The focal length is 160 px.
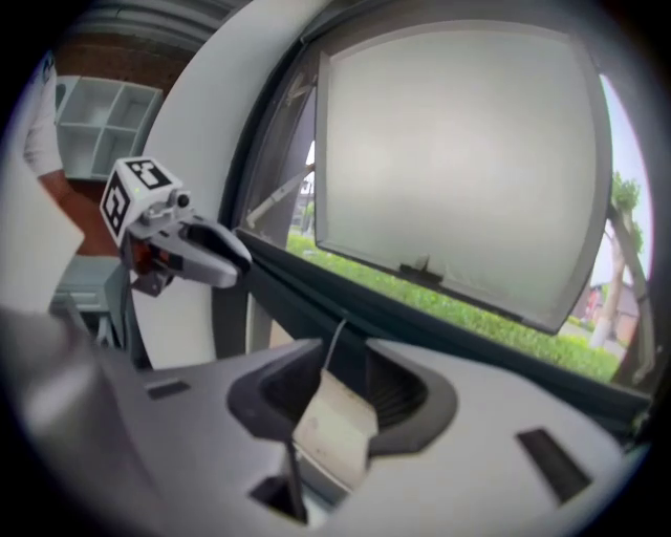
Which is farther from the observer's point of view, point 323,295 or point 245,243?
point 245,243

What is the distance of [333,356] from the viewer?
163 mm

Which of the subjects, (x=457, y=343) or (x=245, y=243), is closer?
(x=457, y=343)

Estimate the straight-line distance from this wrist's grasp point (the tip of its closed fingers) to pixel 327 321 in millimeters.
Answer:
58

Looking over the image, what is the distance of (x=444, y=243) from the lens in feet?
1.144

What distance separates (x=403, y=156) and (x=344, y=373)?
0.476 metres

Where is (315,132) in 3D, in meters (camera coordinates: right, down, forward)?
(-0.081, -0.444, 0.438)

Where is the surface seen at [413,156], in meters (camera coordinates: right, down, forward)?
(0.189, -0.273, 0.332)

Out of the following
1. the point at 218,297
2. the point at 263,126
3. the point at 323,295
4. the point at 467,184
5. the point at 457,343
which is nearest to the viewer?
the point at 457,343

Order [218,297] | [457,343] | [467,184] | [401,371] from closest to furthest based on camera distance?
1. [401,371]
2. [457,343]
3. [467,184]
4. [218,297]

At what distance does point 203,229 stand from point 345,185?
443 millimetres

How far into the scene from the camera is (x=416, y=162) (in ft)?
1.088

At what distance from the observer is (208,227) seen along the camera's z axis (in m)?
0.169

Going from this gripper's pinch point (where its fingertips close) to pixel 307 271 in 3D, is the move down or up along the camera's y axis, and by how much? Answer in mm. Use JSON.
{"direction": "up", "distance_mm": 45}

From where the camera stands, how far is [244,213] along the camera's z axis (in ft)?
1.234

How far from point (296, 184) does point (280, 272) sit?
14.77 inches

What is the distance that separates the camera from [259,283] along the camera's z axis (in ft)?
0.910

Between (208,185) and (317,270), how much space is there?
0.430 meters

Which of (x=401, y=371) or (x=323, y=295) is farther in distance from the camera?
(x=323, y=295)

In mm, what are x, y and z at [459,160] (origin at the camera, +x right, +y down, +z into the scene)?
(275, -235, 267)

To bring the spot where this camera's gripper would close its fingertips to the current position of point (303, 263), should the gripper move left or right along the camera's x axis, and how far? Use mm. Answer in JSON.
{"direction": "left", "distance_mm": 39}

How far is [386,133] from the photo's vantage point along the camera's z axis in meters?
0.350

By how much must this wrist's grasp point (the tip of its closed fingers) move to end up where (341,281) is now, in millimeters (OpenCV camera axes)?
(9, -35, 57)

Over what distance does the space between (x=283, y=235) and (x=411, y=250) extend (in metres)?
0.464

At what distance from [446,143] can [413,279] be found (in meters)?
0.351

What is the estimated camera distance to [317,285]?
182mm

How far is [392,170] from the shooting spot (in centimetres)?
37.9
